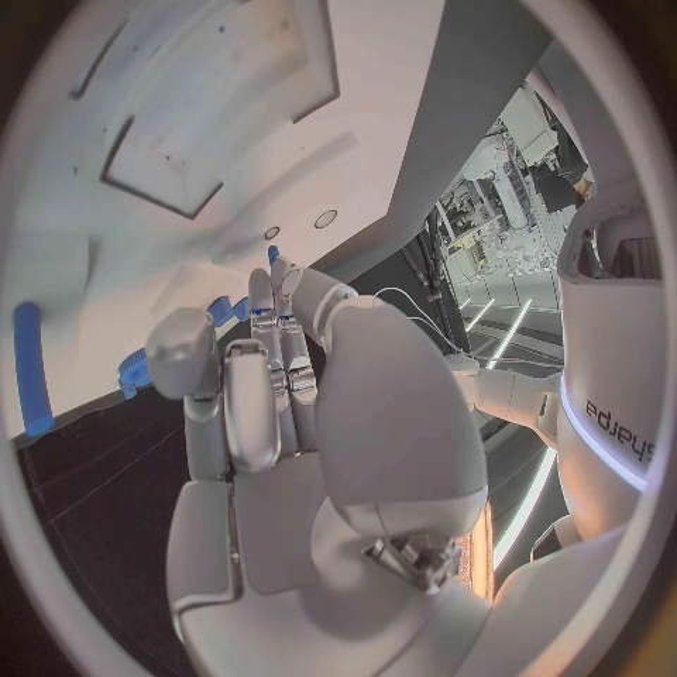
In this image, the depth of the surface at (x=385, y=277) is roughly 26.0 in.
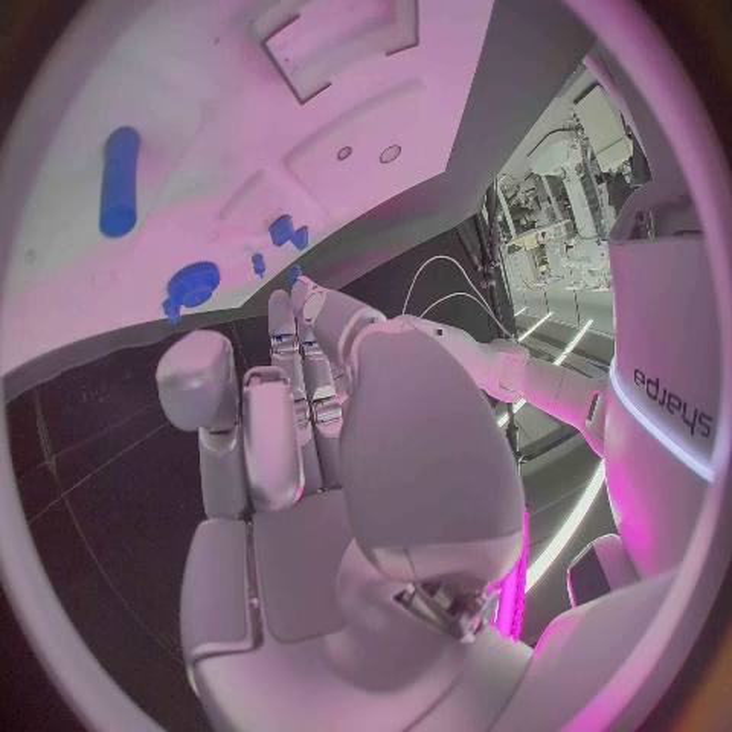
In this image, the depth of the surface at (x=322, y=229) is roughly 10.0 in.
